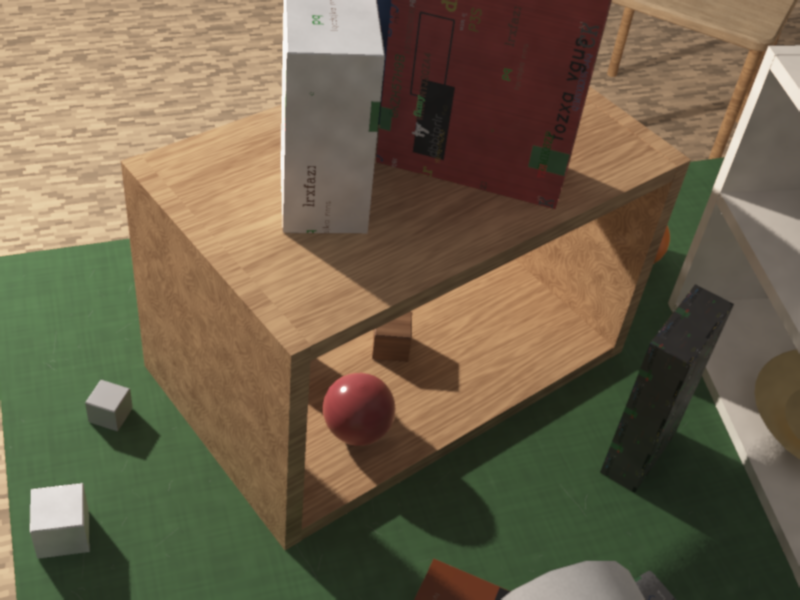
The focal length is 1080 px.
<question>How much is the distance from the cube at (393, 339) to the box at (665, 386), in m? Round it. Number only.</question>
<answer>0.27</answer>
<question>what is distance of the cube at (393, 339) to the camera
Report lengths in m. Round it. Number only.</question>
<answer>1.05</answer>
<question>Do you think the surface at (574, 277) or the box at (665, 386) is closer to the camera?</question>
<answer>box at (665, 386)</answer>
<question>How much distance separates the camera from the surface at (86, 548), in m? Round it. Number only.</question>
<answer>0.91</answer>
